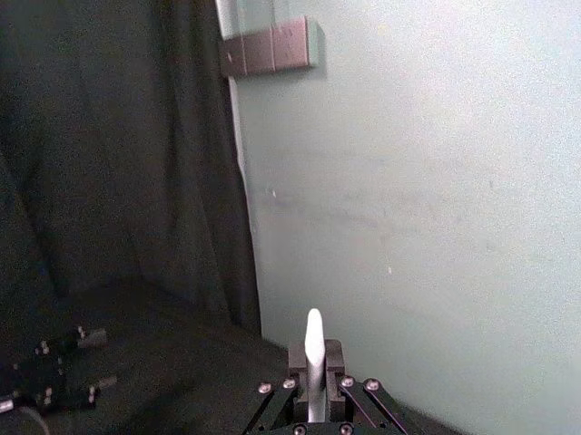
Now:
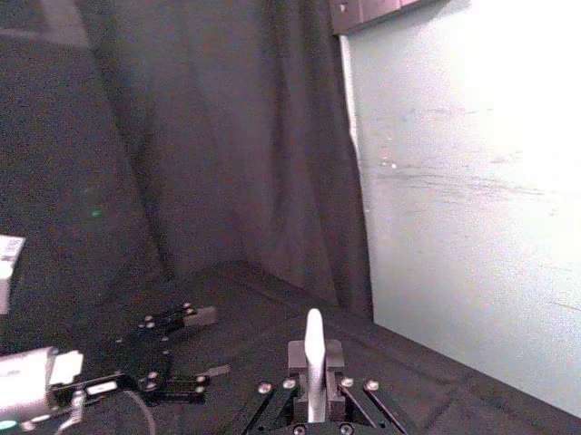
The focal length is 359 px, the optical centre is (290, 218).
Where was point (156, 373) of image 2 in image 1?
[52, 389]
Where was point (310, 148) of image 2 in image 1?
[202, 174]
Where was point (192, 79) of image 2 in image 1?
[85, 108]
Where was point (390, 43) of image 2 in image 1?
[270, 92]
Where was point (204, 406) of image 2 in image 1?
[94, 414]
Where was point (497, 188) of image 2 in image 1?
[348, 218]
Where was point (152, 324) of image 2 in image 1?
[47, 350]
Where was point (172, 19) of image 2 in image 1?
[64, 51]
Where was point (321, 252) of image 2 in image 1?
[213, 266]
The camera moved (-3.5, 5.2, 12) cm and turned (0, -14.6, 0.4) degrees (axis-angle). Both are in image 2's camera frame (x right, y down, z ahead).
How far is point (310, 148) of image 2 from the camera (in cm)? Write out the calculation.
In image 1: (202, 174)
Lens distortion: small
Without the rotation = (202, 174) rotated by (0, 14.6, -0.4) degrees = (295, 176)
Parallax in y = 176 - 148 = 28 px
Pixels from centre = 176 - 218 = -42 px
Depth = (focal length * move down - pixels from centre * move ahead) / parallax = (359 * 5.2 - (-42) * 12) / 28 = (1866.8 - (-504)) / 28 = 2370.8 / 28 = 84.7 cm
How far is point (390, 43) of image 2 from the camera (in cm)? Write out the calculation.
In image 1: (270, 92)
Lens distortion: small
Without the rotation = (270, 92) rotated by (0, 14.6, -0.4) degrees = (362, 90)
Parallax in y = 90 - 43 = 47 px
Pixels from centre = 90 - 218 = -128 px
Depth = (focal length * move down - pixels from centre * move ahead) / parallax = (359 * 5.2 - (-128) * 12) / 47 = (1866.8 - (-1536)) / 47 = 3402.8 / 47 = 72.4 cm
